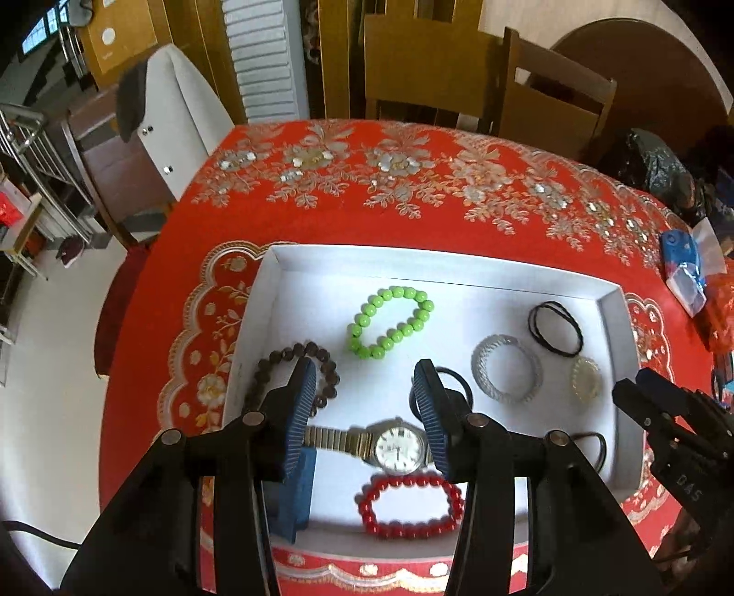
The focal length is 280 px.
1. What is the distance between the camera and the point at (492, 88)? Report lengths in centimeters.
The depth is 53.4 centimeters.
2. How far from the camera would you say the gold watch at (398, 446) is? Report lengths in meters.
Depth: 0.169 meters.
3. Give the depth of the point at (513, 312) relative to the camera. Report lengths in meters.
About 0.218 meters.
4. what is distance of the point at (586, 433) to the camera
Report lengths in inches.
6.6 inches, roughly.
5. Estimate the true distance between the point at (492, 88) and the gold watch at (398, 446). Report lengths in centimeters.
81.5 centimeters
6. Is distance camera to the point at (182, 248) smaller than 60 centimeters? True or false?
True
